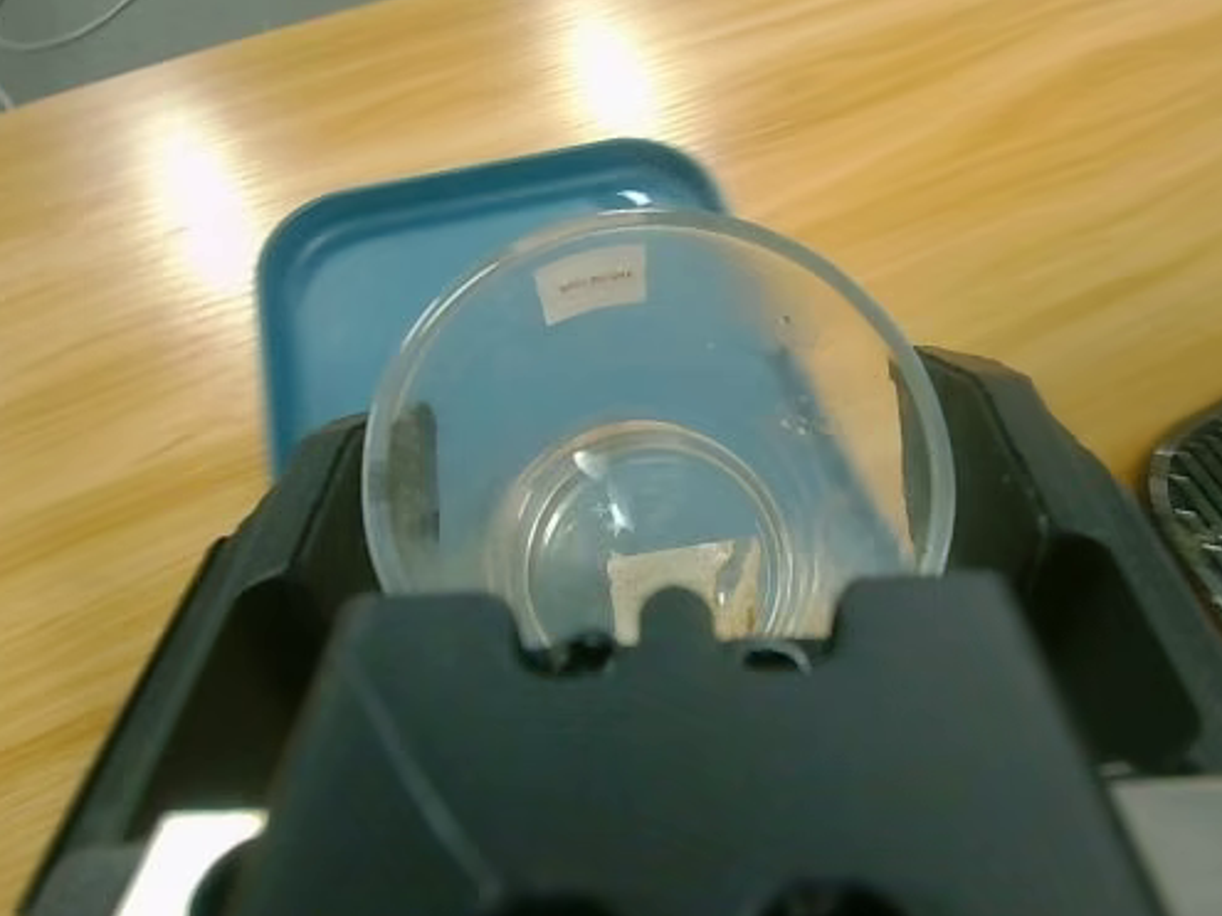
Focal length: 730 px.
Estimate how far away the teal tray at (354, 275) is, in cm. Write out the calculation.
True size ≈ 15.6 cm
Edge pixels: (259, 357), (629, 139)
Apparent size = √((629 - 259)² + (357 - 139)²) = 429 px
Depth = focal length × true size / apparent size = 730 × 15.6 / 429 = 26.5 cm
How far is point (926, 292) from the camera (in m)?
0.27
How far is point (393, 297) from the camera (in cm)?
26.5
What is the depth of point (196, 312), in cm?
26.2
